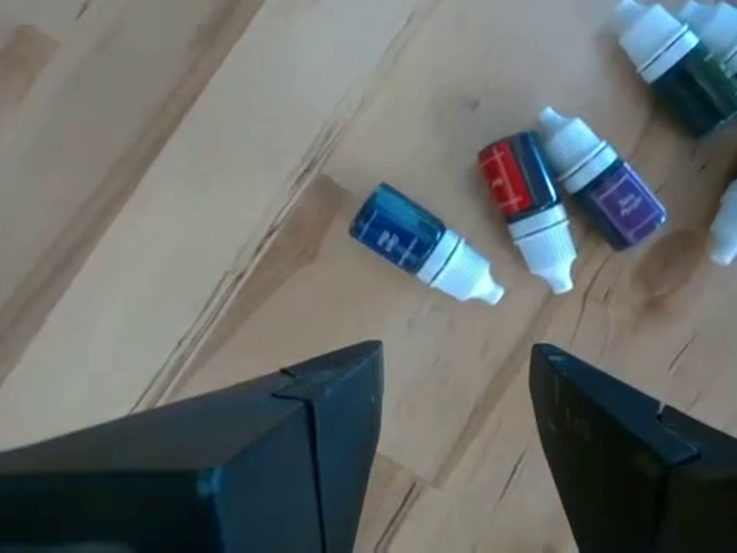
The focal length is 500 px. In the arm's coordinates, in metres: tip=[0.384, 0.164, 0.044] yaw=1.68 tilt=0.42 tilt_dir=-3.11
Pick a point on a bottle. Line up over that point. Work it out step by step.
Bottle: pixel (395, 228)
Spot straight below the gripper: (444, 344)
Error right in the picture ≈ -0.015 m
Error up in the picture ≈ 0.035 m
Picture right, in the arm's axes = (cos(yaw), sin(yaw)) = (cos(1.68), sin(1.68)) = (-0.109, 0.994)
Picture up, in the arm's axes = (-sin(yaw), cos(yaw)) = (-0.994, -0.109)
Move = error right · picture right + error up · picture up = -0.015 · (-0.109, 0.994) + 0.035 · (-0.994, -0.109) = (-0.033, -0.019) m
Target = tip + move = (0.384, 0.164) + (-0.033, -0.019) = (0.351, 0.145) m
Length of the move = √((-0.033)² + (-0.019)²) = 0.038 m
Already lined up (within 0.02 m)? 0.038 ≥ 0.02, so no
